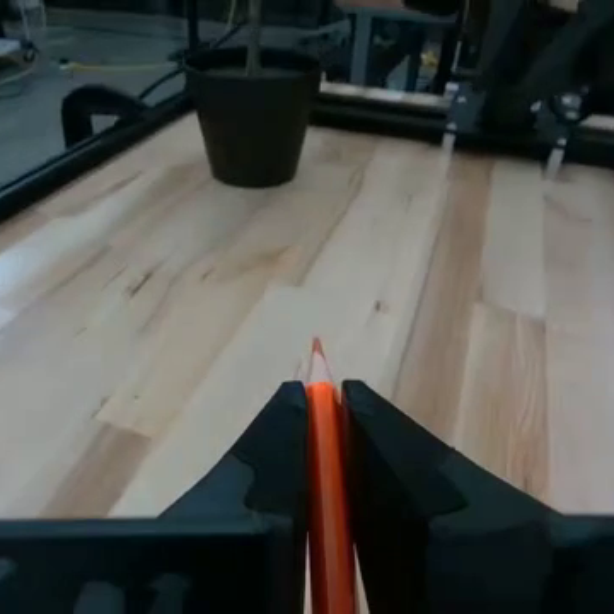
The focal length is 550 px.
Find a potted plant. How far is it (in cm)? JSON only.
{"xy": [251, 82], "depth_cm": 42.6}
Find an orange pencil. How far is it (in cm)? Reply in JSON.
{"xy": [326, 459], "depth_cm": 9.2}
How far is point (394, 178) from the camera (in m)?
0.52
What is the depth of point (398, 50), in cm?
257.1
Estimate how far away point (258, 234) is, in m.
0.43
